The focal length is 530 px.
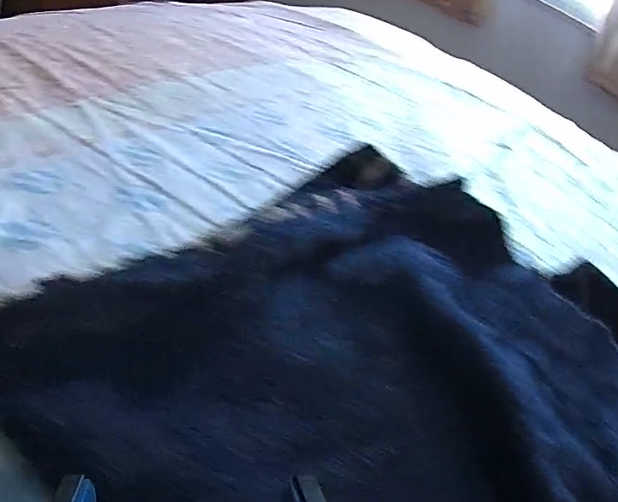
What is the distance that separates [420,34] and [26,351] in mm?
2162

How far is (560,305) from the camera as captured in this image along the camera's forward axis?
255 millimetres

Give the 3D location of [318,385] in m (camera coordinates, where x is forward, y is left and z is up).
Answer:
(0.165, -0.004, -0.043)

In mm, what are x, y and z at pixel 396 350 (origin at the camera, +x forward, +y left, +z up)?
(192, -33, -36)

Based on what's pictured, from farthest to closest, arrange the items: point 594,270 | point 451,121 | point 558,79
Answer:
point 558,79
point 451,121
point 594,270

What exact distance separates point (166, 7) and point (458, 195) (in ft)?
1.998

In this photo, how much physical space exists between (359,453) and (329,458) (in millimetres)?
10

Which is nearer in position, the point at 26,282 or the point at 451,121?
the point at 26,282

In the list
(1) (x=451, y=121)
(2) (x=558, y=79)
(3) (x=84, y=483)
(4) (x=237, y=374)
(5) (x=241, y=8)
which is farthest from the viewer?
(2) (x=558, y=79)

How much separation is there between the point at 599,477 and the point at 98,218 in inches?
10.06

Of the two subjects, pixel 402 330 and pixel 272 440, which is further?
pixel 402 330

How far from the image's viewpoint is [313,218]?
0.233 m

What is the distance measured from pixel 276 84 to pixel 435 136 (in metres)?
0.164

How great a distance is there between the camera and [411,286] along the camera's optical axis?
21.6cm

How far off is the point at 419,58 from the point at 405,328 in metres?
0.800

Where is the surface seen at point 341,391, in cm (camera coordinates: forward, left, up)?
(16.6, -1.1, -4.5)

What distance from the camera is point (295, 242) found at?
0.713ft

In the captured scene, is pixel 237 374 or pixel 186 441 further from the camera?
pixel 237 374

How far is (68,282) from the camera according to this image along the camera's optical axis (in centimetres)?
15.6

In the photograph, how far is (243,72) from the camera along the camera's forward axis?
1.634 ft

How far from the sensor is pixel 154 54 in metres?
0.473

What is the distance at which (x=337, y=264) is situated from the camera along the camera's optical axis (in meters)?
0.223

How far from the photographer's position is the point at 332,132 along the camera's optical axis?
43.0cm
